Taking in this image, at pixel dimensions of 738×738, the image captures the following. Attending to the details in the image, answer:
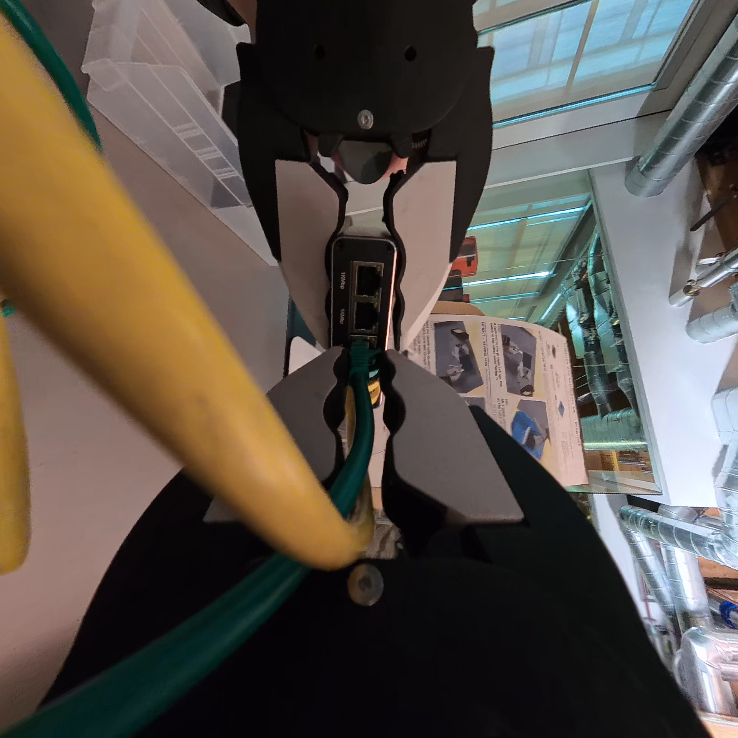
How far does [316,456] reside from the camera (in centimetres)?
7.8

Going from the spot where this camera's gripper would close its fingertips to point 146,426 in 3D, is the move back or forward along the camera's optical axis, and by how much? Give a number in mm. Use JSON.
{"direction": "back", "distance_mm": 109}

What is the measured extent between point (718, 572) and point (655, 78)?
173.24 inches

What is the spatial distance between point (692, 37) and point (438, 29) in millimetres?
3855

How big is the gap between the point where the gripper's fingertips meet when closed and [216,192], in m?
0.320

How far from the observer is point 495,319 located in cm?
54.4

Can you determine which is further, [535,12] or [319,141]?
[535,12]

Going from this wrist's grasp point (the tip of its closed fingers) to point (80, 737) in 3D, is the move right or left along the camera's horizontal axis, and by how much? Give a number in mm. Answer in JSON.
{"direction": "left", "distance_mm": 30}

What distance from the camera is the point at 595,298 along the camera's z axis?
3450 millimetres

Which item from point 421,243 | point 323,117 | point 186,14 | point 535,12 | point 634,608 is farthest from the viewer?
point 535,12

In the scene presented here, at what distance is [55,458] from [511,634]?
0.974 feet

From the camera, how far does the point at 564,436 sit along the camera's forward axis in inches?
21.61

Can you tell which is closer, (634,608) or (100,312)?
(100,312)

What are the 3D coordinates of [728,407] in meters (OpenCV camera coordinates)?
(2.423, 0.260, 2.084)

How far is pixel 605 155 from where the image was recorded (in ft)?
9.003

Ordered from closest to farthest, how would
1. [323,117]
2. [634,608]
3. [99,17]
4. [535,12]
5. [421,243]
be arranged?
[634,608] → [323,117] → [421,243] → [99,17] → [535,12]

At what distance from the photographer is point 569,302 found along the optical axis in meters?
4.266

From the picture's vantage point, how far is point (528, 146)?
2.955 metres

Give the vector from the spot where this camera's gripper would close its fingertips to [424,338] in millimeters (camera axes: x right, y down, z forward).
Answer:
(95, -44, 378)

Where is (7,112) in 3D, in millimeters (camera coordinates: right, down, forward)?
(-34, -24, 29)

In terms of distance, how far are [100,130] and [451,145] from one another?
31.4 cm

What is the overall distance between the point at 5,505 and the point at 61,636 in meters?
0.228

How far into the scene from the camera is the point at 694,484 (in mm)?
2151

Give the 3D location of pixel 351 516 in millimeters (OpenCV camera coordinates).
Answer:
(-4, 33, 69)

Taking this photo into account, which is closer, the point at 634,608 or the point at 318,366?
the point at 634,608

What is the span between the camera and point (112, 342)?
0.102ft

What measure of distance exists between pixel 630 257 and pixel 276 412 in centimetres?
349.5
